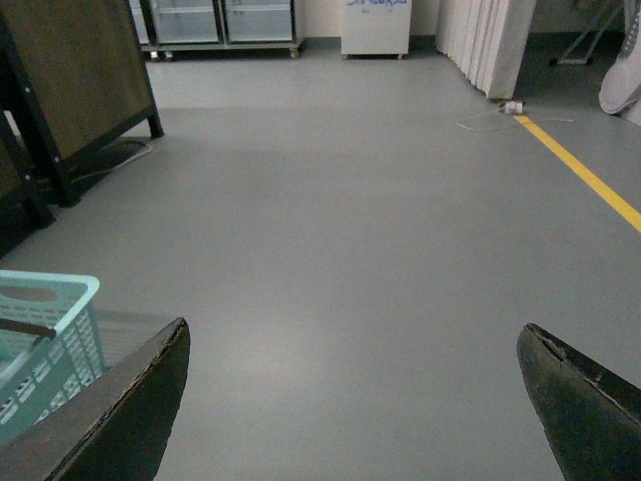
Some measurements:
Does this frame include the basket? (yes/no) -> Yes
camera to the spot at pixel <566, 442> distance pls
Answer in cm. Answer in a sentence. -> The camera is separated from the spot at pixel <566, 442> by 8.3 cm.
